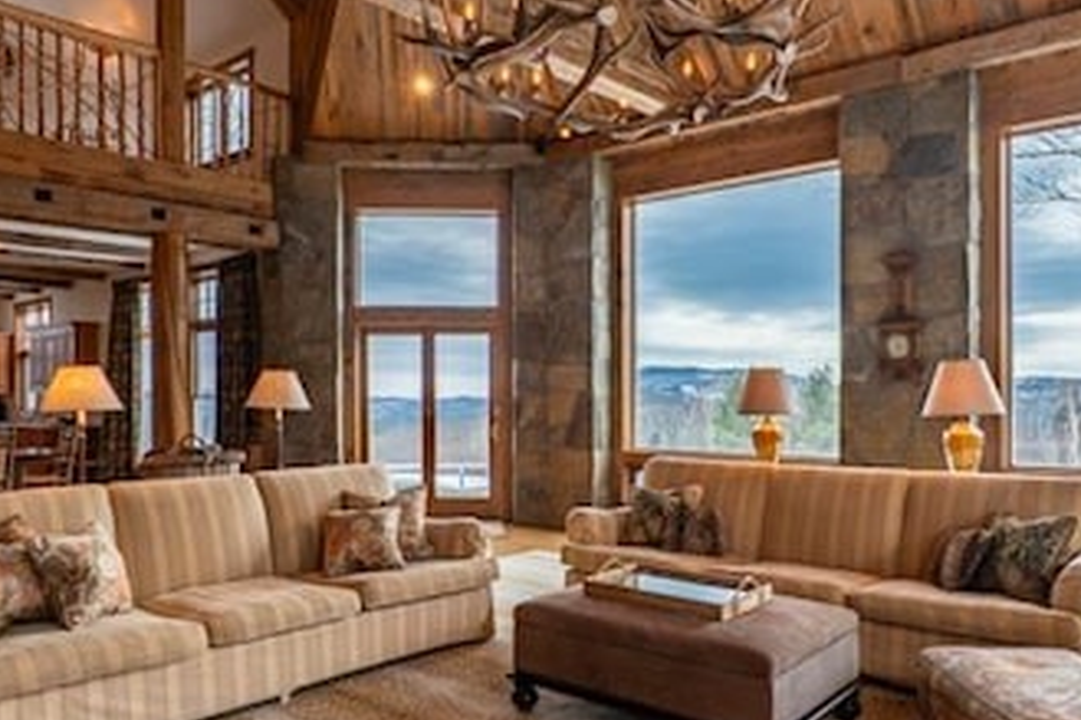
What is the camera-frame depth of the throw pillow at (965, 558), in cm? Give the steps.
Edges: (974, 526), (951, 591)
Physical size parallel to the image plane: about 31.0 cm
Size in pixels = sqrt((974 - 951)^2 + (591 - 526)^2) = 69 px
Focal length: about 890 px
Distance from the camera = focal length * physical size / size in pixels = 890 * 31.0 / 69 = 399.9 cm
